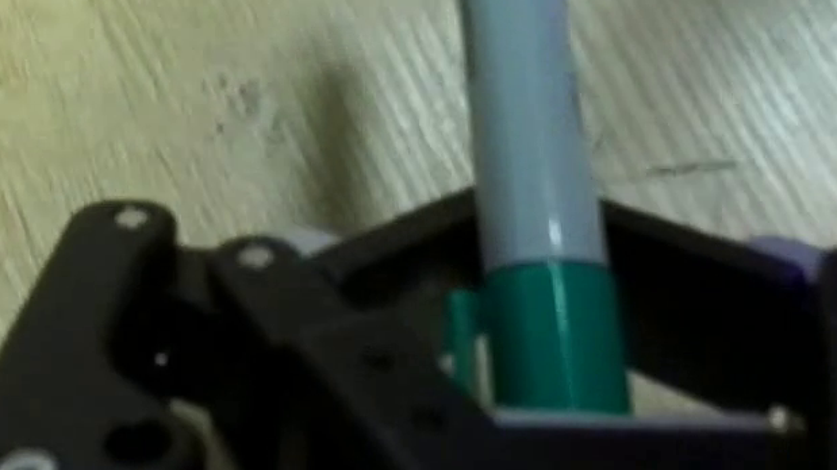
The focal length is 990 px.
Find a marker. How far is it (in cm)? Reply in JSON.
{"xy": [551, 311], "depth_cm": 12.3}
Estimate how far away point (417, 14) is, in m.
0.25
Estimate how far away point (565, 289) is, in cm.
12.4
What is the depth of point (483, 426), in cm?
8.4
